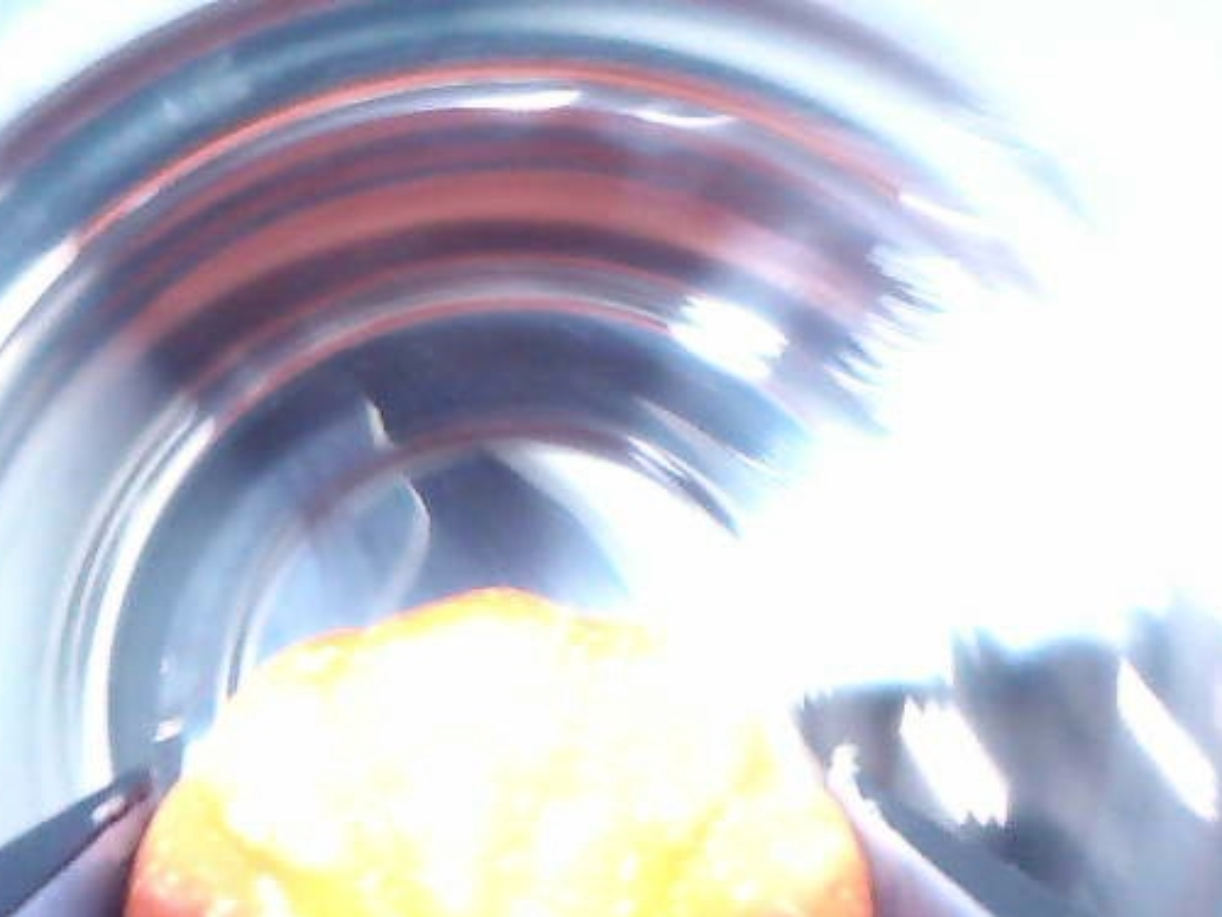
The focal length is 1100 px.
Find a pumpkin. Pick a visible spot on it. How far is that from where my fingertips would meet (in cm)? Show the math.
Where the fingertips would meet: at (490, 795), depth ~ 13.4 cm
Pumpkin: at (497, 891), depth ~ 9.8 cm
Forward = object depth - fingertip depth = 9.8 - 13.4 = -3.6 cm
Right of the fingertips ~ 0.1 cm
Down from the fingertips ~ 0.2 cm
Distance = sqrt(forward**2 + right**2 + down**2) = sqrt((-3.6)**2 + 0.1**2 + 0.2**2) = 3.6 cm
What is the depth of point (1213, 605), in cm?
19.1
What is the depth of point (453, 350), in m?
0.264
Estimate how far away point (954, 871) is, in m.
0.106
